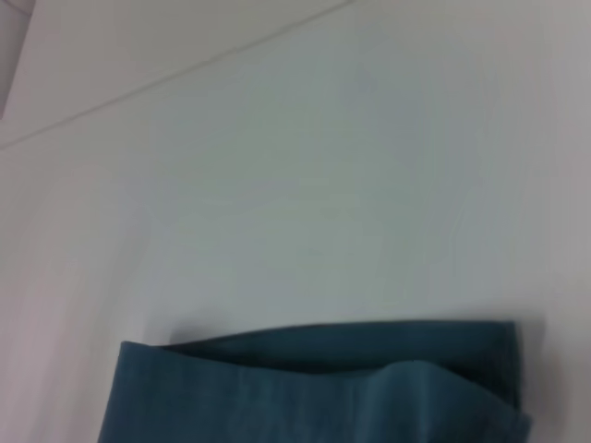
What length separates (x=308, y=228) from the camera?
32.5 cm

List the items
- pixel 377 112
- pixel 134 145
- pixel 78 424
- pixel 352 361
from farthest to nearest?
pixel 134 145, pixel 78 424, pixel 377 112, pixel 352 361

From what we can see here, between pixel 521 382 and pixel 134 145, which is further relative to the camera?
pixel 134 145

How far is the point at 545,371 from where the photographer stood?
0.22 m

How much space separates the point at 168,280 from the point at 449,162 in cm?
21.8

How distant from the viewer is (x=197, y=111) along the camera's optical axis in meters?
0.45

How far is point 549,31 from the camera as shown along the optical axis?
26.6cm

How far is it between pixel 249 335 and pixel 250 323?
0.01 m

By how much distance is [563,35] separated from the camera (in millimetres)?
261

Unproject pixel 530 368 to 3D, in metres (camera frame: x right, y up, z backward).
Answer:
(0.090, -0.057, -0.222)

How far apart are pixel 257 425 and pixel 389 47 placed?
0.733 feet

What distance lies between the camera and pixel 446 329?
0.24 metres

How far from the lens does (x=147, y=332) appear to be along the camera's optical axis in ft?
1.29

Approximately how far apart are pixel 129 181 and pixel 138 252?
0.247 ft

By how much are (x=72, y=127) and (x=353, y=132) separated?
0.38m

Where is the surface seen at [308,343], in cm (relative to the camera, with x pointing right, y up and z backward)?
(0.4, -6.2, -28.8)

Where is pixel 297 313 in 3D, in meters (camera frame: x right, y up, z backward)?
(-0.002, -0.049, -0.309)

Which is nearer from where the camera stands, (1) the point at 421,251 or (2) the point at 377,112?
(1) the point at 421,251

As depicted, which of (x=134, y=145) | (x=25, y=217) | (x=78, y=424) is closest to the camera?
(x=78, y=424)

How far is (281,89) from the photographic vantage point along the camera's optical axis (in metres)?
0.38

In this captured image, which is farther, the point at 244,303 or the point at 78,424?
the point at 78,424

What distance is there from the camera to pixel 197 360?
0.32m

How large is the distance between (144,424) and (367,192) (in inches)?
7.18
